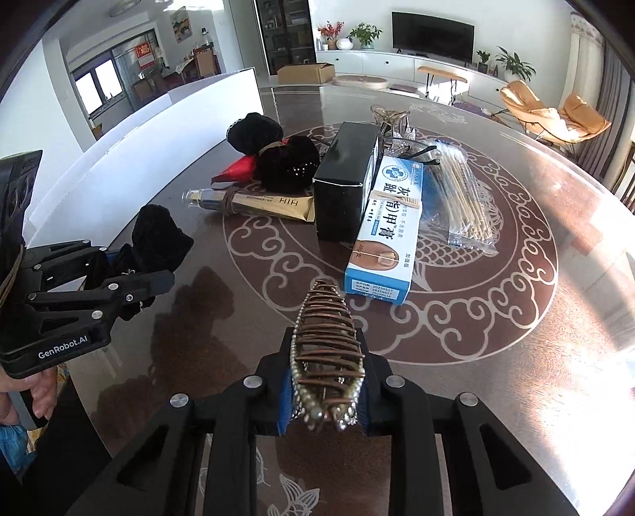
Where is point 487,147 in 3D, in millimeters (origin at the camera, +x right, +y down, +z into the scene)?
(254, -188, 274)

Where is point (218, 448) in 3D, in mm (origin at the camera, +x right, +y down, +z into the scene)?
(-27, 46, 46)

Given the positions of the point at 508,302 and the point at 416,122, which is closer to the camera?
the point at 508,302

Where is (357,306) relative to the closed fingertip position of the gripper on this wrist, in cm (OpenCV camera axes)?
(2.3, -1.2, 3.2)

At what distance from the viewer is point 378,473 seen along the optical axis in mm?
100

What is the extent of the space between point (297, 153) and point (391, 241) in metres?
0.129

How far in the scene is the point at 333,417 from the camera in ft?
0.230

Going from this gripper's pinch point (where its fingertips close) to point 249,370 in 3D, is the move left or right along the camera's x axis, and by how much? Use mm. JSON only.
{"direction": "left", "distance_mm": 48}

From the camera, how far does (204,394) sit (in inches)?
5.36

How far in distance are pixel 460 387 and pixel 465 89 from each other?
2.879 metres

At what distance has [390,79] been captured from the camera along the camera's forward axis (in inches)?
81.77

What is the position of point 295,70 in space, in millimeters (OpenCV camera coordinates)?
(-314, -2423, 2200)

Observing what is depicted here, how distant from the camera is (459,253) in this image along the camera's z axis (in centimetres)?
17.6

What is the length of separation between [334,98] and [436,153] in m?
0.324

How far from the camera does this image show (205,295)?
18.0cm

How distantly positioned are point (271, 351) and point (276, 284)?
51 millimetres

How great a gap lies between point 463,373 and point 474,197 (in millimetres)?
159

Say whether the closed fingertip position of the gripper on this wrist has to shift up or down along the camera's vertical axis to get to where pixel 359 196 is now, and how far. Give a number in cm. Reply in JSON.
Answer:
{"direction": "up", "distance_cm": 8.5}

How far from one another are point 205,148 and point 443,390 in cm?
40.1

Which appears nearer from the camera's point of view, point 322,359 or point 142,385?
point 322,359

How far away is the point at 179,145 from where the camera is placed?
0.262m

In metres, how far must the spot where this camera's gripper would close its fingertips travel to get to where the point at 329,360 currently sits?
0.045

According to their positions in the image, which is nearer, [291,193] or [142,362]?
[142,362]

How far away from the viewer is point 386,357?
0.140 m

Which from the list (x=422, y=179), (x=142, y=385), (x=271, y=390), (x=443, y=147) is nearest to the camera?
(x=271, y=390)

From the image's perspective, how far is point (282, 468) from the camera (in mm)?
106

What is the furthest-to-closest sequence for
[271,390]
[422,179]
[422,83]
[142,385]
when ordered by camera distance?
[422,83], [422,179], [142,385], [271,390]
